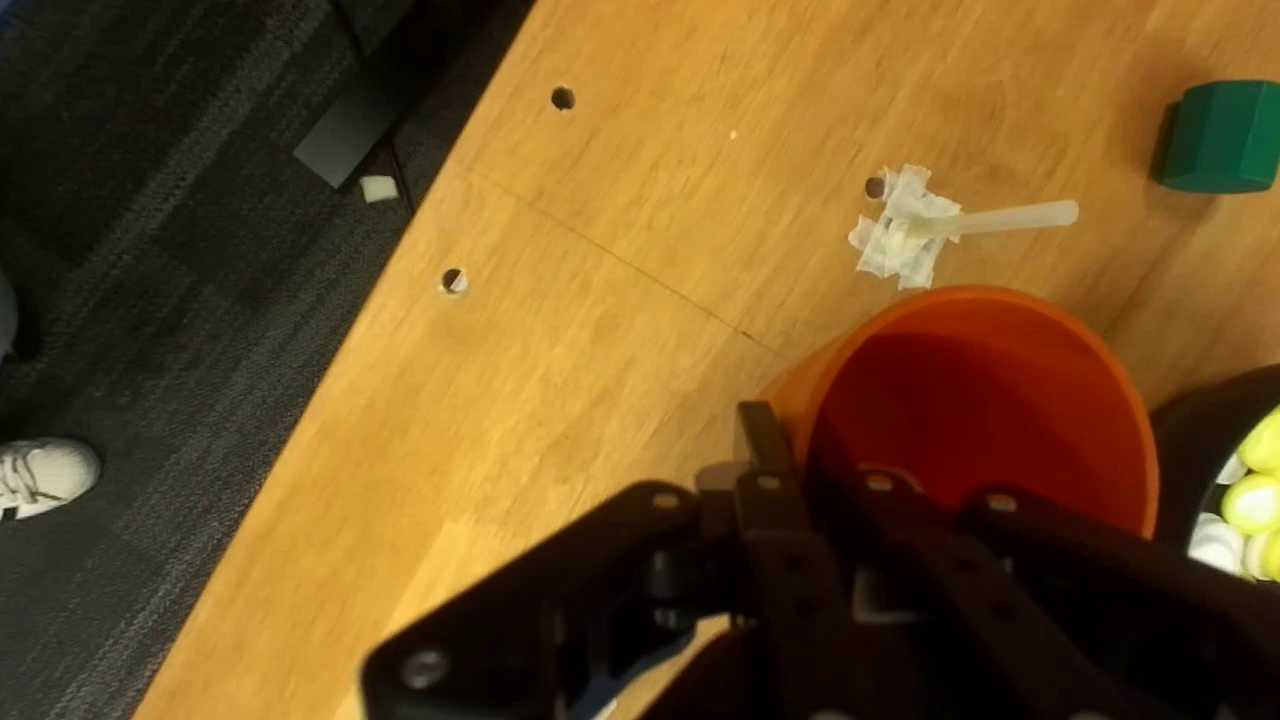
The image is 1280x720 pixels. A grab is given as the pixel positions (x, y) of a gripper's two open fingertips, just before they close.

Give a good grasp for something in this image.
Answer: [[999, 258], [1034, 181]]

